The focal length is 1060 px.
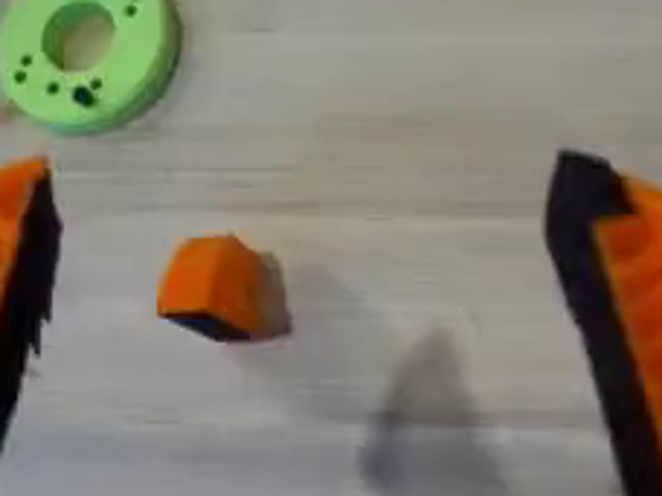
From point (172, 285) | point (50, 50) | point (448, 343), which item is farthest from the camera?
point (50, 50)

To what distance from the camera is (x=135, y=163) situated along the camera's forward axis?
50.3 centimetres

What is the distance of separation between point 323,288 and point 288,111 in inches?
3.37

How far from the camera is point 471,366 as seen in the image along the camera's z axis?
45.6cm

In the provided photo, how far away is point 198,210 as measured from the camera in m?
0.492

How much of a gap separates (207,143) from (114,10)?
0.080 m

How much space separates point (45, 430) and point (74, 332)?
45 millimetres

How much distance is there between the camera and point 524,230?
0.464 m

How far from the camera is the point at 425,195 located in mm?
475

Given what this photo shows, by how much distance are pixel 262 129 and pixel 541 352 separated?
0.161m

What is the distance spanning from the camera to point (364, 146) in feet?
1.589

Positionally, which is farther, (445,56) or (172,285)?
(445,56)

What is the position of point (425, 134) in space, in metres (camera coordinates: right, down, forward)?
(0.042, -0.052, 0.480)

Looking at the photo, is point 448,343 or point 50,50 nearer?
point 448,343

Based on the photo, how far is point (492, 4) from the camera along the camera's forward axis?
0.487 meters

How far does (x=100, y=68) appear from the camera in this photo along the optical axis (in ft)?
1.620

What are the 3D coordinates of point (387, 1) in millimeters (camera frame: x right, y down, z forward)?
(27, -117, 497)

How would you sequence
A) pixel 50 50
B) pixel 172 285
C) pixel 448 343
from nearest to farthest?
pixel 172 285 < pixel 448 343 < pixel 50 50

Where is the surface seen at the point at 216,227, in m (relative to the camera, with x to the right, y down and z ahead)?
(-0.053, -0.010, 0.489)

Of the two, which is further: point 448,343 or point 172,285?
point 448,343

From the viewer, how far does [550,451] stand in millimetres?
445

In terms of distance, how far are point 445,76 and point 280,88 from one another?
0.255 ft

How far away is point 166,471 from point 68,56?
20.7 centimetres
